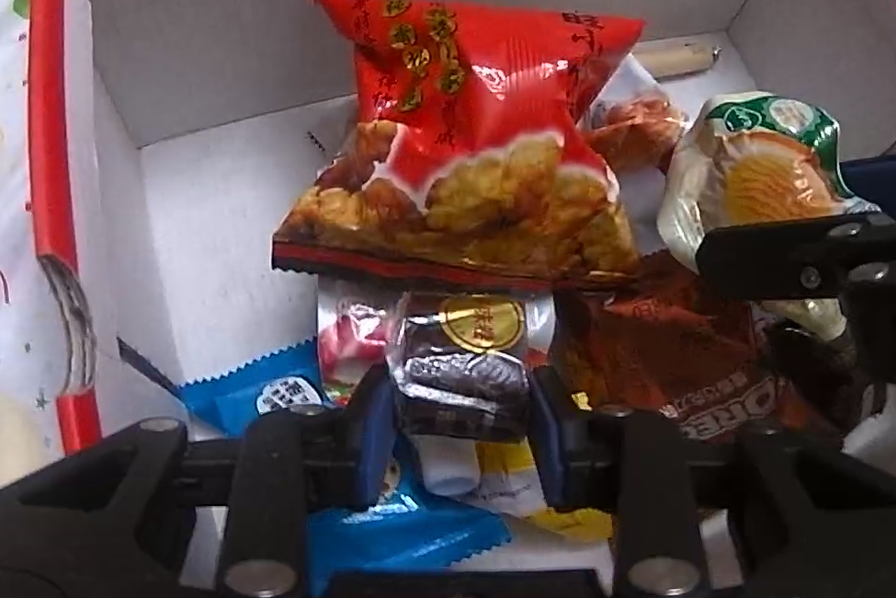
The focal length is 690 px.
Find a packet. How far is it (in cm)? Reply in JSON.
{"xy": [467, 178], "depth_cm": 16.3}
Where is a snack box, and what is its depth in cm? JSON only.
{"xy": [191, 82], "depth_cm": 22.1}
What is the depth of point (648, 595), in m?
0.057
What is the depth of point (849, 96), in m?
0.246
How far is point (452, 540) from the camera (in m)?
0.170
